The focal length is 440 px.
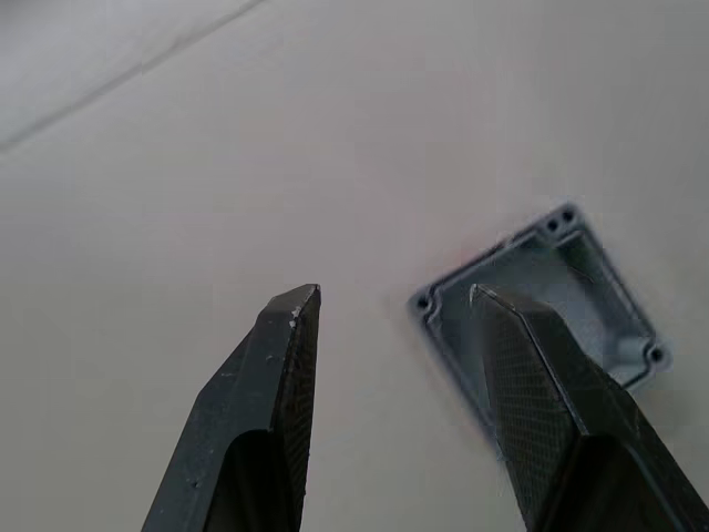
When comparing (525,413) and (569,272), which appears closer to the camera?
(525,413)

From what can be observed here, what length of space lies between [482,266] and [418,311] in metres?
0.033

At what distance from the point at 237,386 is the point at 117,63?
196 mm

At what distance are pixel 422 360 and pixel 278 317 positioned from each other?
0.089 metres

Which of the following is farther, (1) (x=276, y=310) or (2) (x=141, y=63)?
(2) (x=141, y=63)

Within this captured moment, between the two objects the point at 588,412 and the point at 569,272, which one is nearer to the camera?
the point at 588,412

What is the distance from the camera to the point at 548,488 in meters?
0.063

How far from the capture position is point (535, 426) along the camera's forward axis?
0.221 feet

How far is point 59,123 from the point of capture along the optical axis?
191 millimetres

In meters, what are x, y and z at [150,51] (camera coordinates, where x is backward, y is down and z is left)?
(-0.197, -0.098, 0.095)

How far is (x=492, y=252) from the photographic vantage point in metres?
0.173

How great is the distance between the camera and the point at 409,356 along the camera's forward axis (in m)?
0.150

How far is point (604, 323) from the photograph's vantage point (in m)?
0.173

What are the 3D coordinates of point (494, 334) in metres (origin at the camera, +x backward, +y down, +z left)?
(-0.087, 0.014, -0.028)

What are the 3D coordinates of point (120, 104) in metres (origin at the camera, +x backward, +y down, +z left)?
(-0.192, -0.072, 0.106)

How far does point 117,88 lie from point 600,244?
0.220m

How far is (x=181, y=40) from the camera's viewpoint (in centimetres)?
19.7

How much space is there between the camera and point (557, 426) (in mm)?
61

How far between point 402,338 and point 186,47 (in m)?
0.163

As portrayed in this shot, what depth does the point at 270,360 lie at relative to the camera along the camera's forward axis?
0.065m

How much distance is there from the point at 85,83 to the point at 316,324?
0.596 ft
